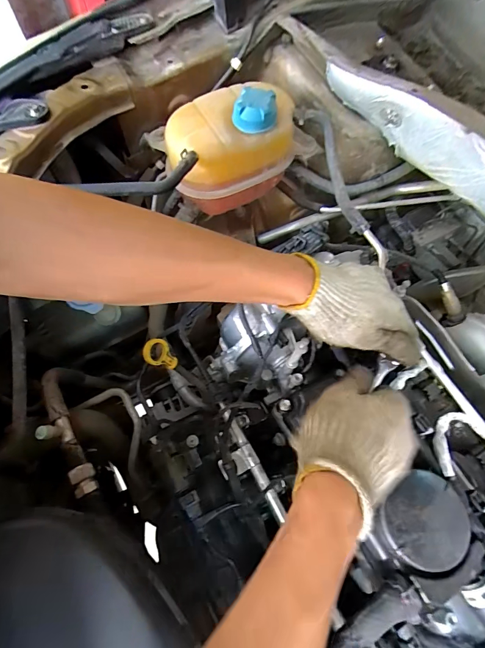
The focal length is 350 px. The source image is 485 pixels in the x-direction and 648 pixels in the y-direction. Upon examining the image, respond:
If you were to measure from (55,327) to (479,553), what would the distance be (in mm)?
580

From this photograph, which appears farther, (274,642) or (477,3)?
(477,3)

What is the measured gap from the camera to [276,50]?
46.7 cm

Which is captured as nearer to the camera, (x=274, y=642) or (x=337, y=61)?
(x=274, y=642)

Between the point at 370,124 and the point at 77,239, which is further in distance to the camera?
the point at 370,124

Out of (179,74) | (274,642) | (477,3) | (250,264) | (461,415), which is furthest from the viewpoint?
(477,3)

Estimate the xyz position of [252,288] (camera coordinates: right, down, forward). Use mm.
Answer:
(8, -29, 289)

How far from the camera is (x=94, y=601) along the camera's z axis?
0.27m

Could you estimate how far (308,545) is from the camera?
213 millimetres

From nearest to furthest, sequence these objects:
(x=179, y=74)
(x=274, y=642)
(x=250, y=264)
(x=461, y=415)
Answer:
(x=274, y=642) < (x=250, y=264) < (x=461, y=415) < (x=179, y=74)

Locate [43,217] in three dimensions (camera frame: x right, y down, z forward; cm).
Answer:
(-12.2, -6.5, 21.0)

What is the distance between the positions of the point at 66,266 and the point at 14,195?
1.94 inches

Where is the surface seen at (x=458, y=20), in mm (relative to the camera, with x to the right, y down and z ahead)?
(329, -463, 545)

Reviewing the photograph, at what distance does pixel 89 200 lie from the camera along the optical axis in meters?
0.23

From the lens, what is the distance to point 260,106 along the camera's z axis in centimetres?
38.3

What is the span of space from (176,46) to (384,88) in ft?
0.86

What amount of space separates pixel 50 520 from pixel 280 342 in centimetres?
26.9

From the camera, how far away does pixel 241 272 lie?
0.903 ft

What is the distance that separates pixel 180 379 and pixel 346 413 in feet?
0.92

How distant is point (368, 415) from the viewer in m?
0.26

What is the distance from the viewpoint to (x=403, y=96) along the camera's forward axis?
0.38m

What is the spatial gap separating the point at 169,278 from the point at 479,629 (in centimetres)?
42.2

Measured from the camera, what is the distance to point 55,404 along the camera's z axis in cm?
41.9
